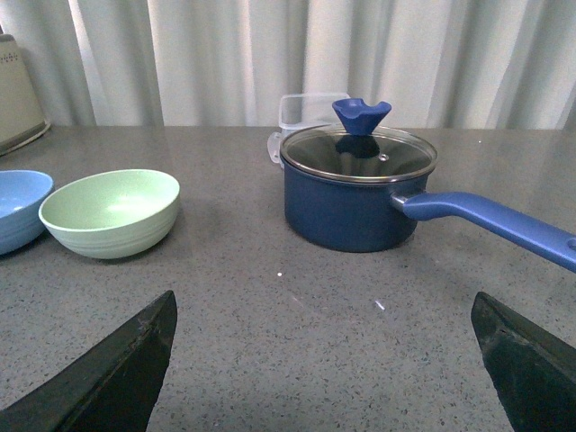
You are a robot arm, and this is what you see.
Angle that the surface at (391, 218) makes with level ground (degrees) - 83 degrees
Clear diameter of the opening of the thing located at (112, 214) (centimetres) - 13.0 cm
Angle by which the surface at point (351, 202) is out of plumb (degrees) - 4 degrees
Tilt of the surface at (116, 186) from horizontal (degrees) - 67 degrees
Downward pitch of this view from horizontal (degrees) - 30 degrees
